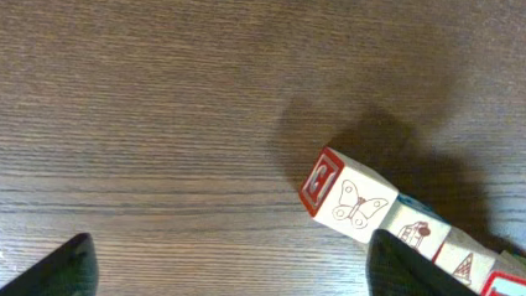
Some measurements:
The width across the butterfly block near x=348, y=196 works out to 0.039 m.
